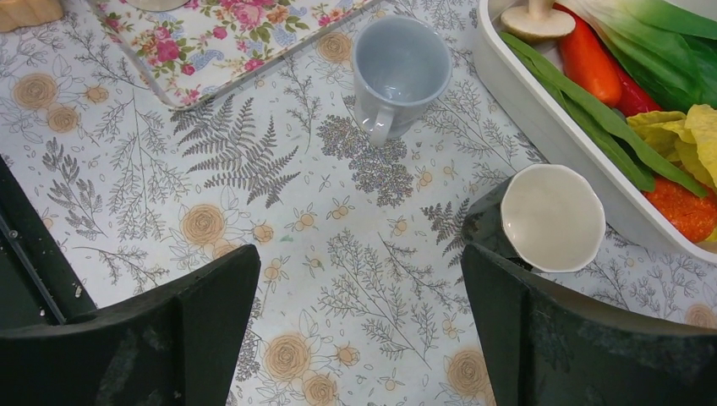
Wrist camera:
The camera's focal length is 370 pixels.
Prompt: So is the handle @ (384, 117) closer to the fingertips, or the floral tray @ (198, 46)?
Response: It would be the handle.

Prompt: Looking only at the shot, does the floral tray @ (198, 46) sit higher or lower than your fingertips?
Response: In the shot, the floral tray @ (198, 46) appears higher than the fingertips.

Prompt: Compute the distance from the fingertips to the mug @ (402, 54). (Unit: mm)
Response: The gap is 252 mm.

